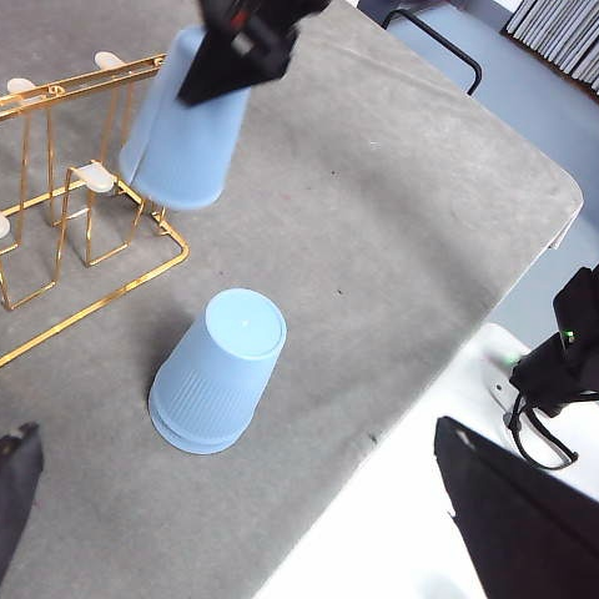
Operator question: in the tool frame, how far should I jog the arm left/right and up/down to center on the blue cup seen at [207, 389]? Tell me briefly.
Go 2.3 centimeters to the left and 12.1 centimeters down.
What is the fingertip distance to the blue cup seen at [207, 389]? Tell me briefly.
26.4 centimeters, roughly.
